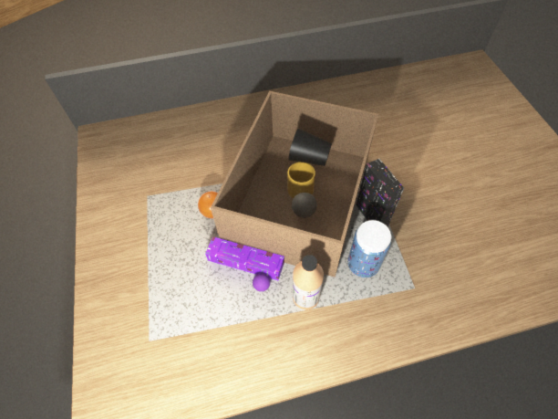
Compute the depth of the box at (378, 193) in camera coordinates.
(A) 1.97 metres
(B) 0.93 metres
B
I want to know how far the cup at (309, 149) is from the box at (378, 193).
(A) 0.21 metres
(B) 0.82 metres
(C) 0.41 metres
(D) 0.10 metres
A
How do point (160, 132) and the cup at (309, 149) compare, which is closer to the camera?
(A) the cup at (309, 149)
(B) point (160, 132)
A
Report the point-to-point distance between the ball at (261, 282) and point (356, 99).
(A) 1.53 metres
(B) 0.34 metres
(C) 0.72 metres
C
